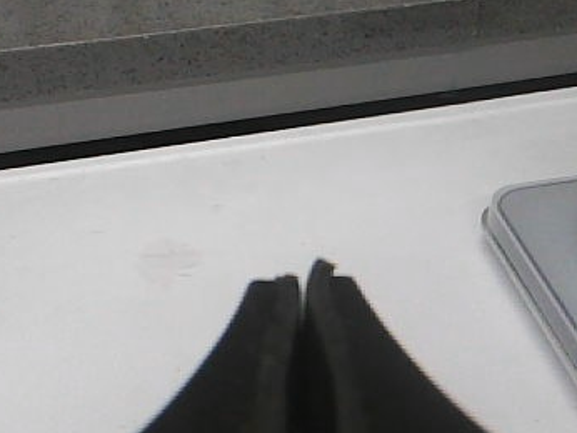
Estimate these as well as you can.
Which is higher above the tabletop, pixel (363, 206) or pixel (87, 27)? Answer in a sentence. It's pixel (87, 27).
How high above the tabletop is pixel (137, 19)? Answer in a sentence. Its height is 3.8 inches.
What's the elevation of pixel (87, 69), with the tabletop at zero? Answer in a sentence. Its height is 2.9 inches.
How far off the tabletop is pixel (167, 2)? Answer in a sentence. It's 3.8 inches up.
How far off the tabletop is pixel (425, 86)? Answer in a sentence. It's 0.6 inches up.
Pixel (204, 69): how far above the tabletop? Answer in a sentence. Its height is 2.5 inches.
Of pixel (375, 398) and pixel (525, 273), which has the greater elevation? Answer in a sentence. It's pixel (375, 398).
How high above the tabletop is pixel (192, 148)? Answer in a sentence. It's 0.0 inches up.
